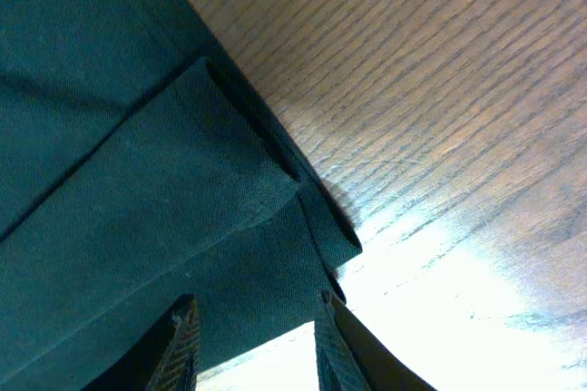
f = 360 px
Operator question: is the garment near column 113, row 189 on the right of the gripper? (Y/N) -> N
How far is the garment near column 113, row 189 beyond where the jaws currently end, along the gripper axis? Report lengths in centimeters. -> 8.0
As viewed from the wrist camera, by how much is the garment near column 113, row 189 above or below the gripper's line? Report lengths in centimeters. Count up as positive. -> 0.1
